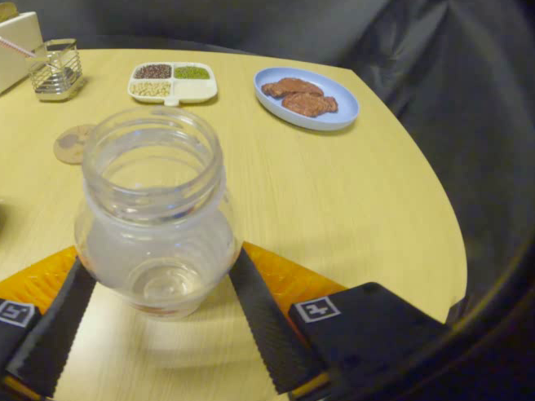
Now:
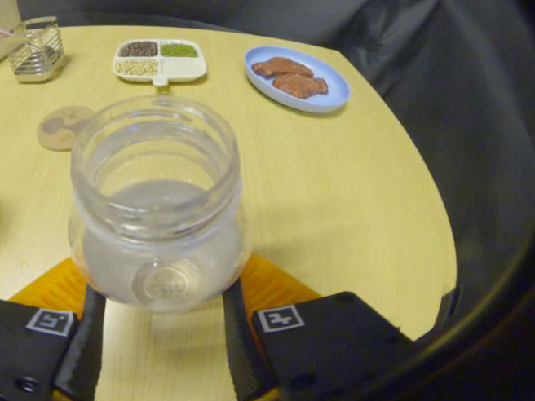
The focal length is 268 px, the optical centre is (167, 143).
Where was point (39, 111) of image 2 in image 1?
[57, 127]
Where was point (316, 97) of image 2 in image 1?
[325, 115]
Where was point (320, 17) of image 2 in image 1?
[331, 36]
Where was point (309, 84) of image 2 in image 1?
[318, 103]
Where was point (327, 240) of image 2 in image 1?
[329, 255]
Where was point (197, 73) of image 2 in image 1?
[208, 94]
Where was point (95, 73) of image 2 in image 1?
[110, 94]
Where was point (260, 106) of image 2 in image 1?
[269, 125]
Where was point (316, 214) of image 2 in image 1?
[319, 229]
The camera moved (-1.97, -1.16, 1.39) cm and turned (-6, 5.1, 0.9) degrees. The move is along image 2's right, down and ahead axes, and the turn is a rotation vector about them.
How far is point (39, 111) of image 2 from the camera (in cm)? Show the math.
Same point in image 1: (57, 127)
Lens distortion: too large to triangulate
Depth ≈ 35.9 cm
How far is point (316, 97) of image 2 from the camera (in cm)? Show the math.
Same point in image 1: (325, 115)
Lens distortion: too large to triangulate
Depth ≈ 38.7 cm
